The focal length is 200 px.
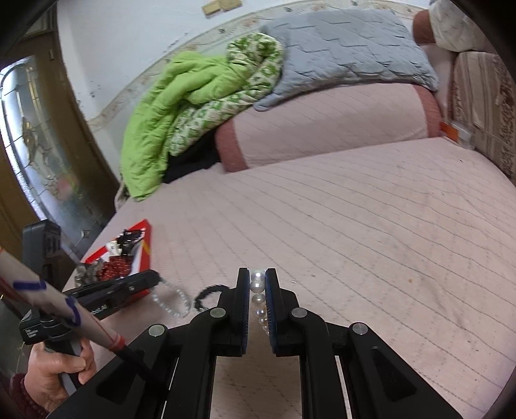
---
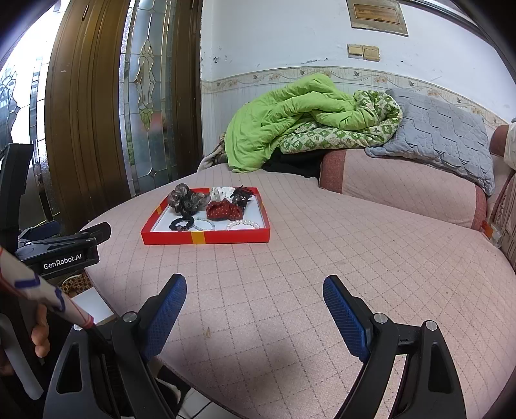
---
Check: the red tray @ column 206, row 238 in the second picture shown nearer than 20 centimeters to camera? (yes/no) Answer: No.
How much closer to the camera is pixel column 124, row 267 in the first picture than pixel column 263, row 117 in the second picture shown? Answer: 47.6 centimeters.
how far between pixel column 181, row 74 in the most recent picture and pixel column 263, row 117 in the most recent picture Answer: 70.9 centimeters.
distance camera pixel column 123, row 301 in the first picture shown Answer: 14.7 centimeters.
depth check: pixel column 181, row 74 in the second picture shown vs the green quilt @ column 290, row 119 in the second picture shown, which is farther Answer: Pixel column 181, row 74 in the second picture shown.
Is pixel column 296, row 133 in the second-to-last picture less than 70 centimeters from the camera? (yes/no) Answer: Yes.
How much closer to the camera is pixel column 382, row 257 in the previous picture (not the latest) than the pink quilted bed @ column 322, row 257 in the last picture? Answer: 13.4 centimeters.
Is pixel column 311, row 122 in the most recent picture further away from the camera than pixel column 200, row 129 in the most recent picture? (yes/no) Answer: No.
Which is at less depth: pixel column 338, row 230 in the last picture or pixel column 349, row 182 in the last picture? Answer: Pixel column 338, row 230 in the last picture.
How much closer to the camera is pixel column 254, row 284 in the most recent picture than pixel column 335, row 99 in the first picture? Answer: 17.9 centimeters.
